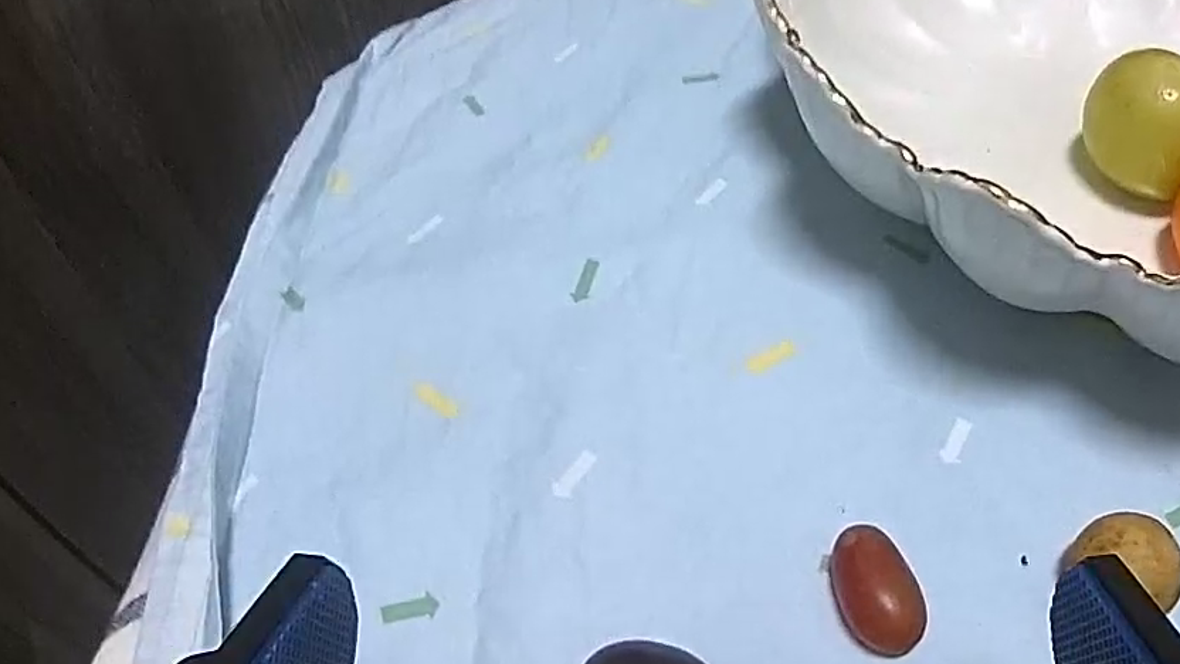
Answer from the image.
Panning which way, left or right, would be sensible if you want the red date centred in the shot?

right

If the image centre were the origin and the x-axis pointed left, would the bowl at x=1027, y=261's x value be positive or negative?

negative

